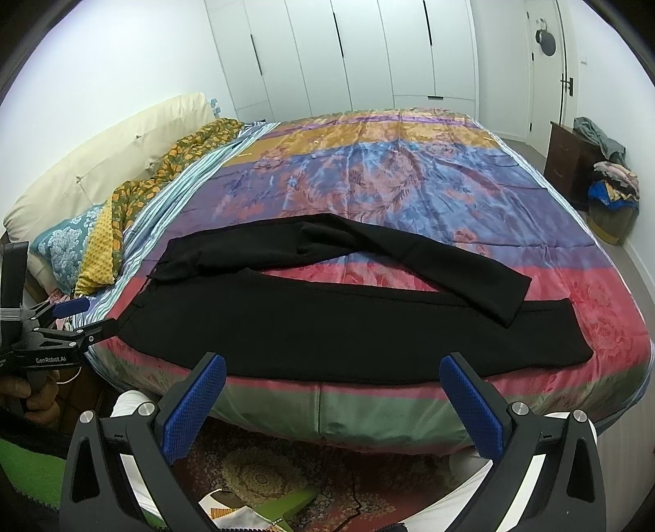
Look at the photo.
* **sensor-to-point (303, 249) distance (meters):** 0.493
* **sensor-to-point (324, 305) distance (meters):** 0.377
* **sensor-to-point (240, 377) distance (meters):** 0.315
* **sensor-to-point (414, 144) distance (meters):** 0.811
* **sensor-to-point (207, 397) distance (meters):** 0.089
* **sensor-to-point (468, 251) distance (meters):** 0.383
